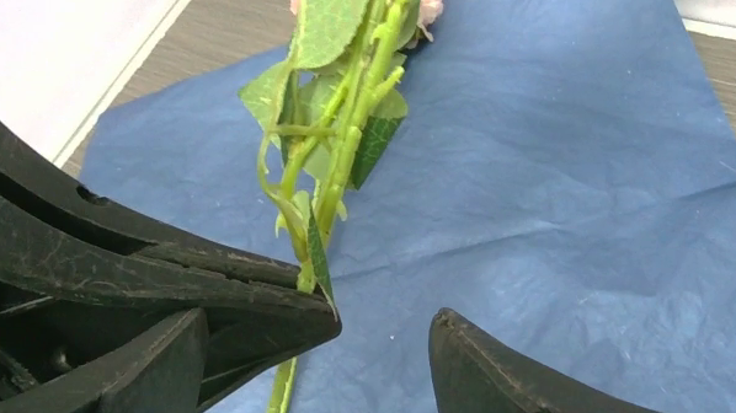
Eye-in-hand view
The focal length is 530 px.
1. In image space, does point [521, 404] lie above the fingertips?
No.
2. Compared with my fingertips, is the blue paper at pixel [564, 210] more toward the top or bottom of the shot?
Top.
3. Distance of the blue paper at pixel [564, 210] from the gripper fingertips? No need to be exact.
Roughly 310mm.
